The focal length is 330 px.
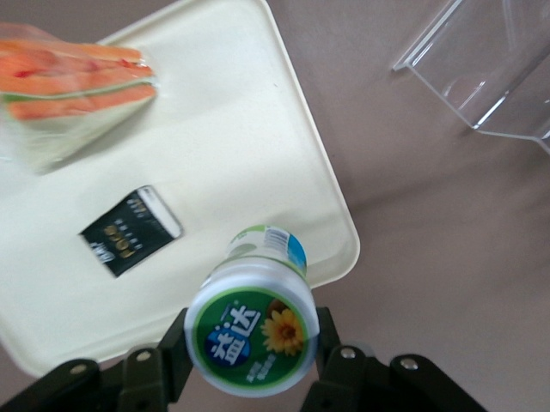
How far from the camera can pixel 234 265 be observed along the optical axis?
0.446 feet

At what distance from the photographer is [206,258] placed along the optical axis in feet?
1.05

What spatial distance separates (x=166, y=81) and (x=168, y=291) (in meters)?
0.20

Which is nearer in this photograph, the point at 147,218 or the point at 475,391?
the point at 147,218

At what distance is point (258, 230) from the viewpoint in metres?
0.20

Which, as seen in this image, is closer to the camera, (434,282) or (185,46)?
(185,46)

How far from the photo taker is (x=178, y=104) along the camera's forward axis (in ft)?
0.94

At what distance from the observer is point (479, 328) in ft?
1.07

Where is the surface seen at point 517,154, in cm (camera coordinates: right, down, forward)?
(20.7, -4.5, 28.4)

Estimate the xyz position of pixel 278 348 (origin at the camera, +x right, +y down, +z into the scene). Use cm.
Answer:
(0.0, 5.6, 12.9)

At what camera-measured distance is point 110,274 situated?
0.983ft

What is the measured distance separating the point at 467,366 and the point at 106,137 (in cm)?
41.8

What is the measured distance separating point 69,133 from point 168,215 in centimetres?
10.4

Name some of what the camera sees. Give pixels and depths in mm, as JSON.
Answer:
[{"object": "green gum", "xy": [252, 326], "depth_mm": 129}, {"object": "tray", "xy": [258, 103], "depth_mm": 283}]

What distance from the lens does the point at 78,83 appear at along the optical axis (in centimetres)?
22.1

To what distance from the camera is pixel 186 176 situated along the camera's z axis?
301 millimetres

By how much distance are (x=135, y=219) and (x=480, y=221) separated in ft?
1.01

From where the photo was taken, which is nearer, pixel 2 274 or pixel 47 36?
pixel 47 36
